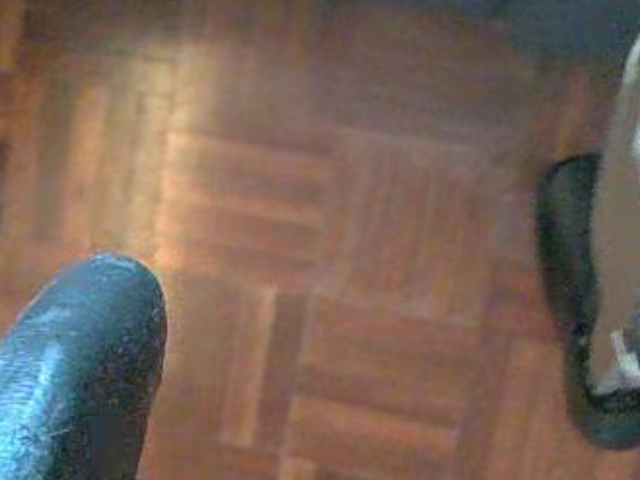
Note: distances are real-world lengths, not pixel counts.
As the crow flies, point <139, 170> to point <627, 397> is 16.0 in.
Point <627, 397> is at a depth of 21.5 in.
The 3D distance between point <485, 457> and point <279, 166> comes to 10.9 in.
